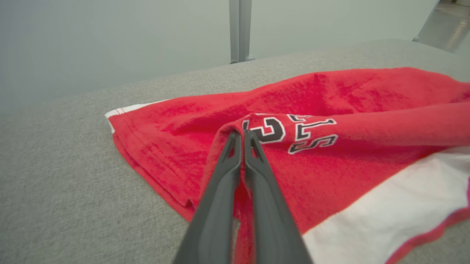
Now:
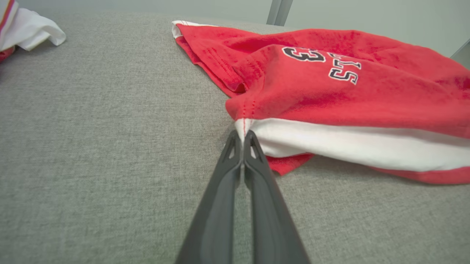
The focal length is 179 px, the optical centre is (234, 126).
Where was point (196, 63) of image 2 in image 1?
[135, 169]
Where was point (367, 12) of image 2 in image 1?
[327, 15]
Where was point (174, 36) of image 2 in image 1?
[112, 130]
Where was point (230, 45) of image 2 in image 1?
[175, 130]
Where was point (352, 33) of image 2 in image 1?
[315, 76]
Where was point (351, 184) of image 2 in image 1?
out of view
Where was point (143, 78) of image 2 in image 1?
[69, 219]
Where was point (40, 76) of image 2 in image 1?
out of view
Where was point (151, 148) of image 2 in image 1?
out of view
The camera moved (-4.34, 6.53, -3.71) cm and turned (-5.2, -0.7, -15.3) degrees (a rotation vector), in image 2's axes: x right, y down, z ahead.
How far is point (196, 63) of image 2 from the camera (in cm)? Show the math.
Same point in image 1: (135, 169)
Lens distortion: small
Corrected for the turn = (135, 169) rotated by (5.2, 0.7, 15.3) degrees = (133, 125)
Shift in x = 133 - 196 = -63 px
Pixels from centre = 133 - 234 = -101 px
Depth = (focal length * move right - pixels from centre * move ahead) / shift = (179 * (-4.34) - (-101) * (-3.71)) / (-63) = (-776.86 - 374.71) / (-63) = -1151.57 / (-63) = 18.3 cm
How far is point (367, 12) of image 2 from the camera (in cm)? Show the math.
Same point in image 1: (327, 15)
Lens distortion: too large to triangulate
Estimated depth ~ 64.2 cm
